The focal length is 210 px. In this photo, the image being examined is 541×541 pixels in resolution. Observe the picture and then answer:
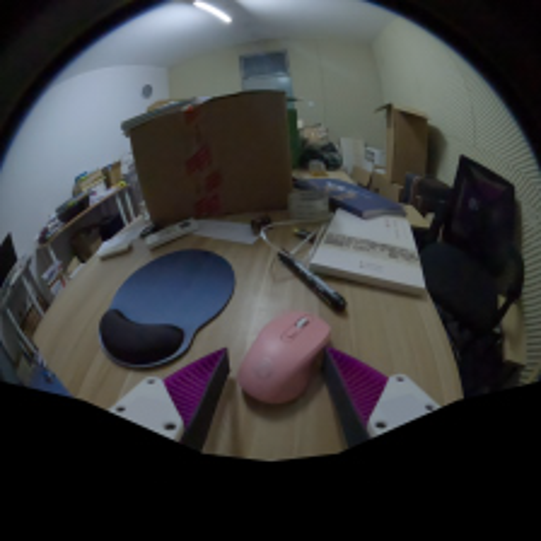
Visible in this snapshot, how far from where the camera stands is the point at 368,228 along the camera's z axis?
1.237 ft

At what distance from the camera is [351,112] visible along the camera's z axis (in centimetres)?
253.3

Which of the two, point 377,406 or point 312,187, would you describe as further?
point 312,187

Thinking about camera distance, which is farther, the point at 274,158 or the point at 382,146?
the point at 382,146

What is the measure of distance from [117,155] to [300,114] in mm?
2964

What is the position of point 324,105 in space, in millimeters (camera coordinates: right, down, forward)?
(883, -2697, 2567)

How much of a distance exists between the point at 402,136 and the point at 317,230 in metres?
1.78

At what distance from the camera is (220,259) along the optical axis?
14.06 inches

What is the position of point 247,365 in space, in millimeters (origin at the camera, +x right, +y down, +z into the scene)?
(-19, 78, 158)

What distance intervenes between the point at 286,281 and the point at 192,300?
0.14 m

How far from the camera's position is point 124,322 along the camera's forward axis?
23.1 centimetres

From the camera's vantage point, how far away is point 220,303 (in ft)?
0.90

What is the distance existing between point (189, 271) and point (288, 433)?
286 millimetres

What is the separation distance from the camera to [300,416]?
15.0 centimetres

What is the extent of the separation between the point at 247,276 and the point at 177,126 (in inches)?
16.05

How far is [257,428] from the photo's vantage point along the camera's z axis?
14.4 centimetres

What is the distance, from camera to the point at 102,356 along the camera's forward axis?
202 millimetres

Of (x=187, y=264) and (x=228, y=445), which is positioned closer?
(x=228, y=445)

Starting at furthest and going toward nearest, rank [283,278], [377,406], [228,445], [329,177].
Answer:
[329,177], [283,278], [228,445], [377,406]

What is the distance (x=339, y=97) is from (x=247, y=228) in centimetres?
355.1

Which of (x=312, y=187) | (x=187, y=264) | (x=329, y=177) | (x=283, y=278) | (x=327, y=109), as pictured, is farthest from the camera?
(x=327, y=109)

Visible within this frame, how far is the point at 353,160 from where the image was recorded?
2.84 m

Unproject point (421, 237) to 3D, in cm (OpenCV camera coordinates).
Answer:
(95.7, -20.4, 107.9)
